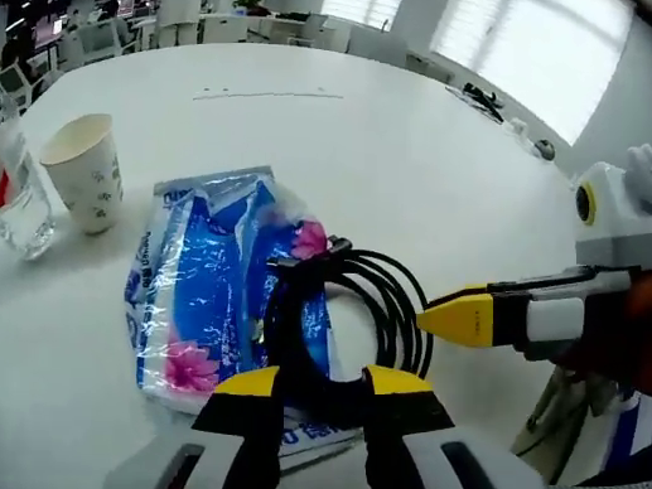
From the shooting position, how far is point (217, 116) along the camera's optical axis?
316mm

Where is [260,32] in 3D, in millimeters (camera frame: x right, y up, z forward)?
(-836, 2765, 2565)

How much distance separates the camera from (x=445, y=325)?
0.13 meters

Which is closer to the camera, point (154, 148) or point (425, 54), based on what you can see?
point (154, 148)

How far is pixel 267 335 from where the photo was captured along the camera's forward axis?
0.462 feet

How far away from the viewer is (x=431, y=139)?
1.534 ft

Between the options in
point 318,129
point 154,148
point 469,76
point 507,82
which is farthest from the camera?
point 469,76

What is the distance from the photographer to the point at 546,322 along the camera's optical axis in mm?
92

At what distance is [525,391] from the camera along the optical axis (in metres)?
0.17

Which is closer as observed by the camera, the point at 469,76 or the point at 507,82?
the point at 507,82

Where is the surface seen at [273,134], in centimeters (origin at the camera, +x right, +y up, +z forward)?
(-6.7, 14.0, 31.3)

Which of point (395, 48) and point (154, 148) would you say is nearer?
point (154, 148)

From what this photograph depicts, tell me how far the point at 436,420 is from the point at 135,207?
0.829 ft

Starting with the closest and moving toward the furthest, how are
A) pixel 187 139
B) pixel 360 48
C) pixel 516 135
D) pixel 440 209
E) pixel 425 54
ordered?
pixel 187 139 < pixel 440 209 < pixel 516 135 < pixel 360 48 < pixel 425 54

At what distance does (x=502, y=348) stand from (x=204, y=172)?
1.097ft

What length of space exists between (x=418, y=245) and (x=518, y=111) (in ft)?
7.95

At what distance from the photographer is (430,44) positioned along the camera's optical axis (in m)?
2.13

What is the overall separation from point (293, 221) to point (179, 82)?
0.43 meters

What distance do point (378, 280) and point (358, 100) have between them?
454 millimetres

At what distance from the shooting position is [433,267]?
0.24m

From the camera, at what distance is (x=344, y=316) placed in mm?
180

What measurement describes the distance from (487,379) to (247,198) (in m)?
0.23

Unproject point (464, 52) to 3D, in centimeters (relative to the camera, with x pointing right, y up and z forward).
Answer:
(138.9, 193.5, 187.6)
